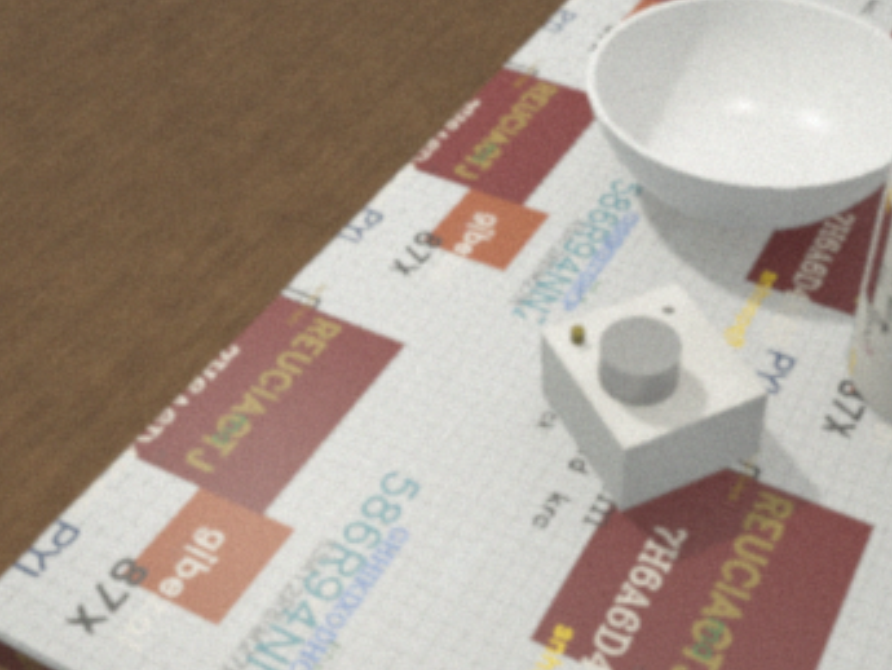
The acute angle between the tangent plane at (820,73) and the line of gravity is 33°.
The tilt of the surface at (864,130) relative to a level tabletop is 50°.
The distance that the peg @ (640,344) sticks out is 1.7 cm.
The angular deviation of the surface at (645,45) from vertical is 21°.
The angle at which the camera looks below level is 45°.
